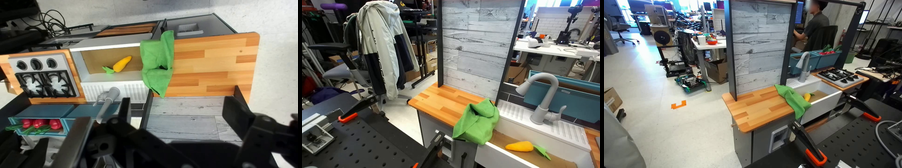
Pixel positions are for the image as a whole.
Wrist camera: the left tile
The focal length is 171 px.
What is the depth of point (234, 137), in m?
0.504
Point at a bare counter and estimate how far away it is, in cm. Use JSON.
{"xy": [216, 51], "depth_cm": 60.6}
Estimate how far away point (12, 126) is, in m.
0.850
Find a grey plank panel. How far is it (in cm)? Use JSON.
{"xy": [184, 124], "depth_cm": 58.4}
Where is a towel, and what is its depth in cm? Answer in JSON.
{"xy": [158, 61], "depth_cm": 63.3}
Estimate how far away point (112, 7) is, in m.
1.149
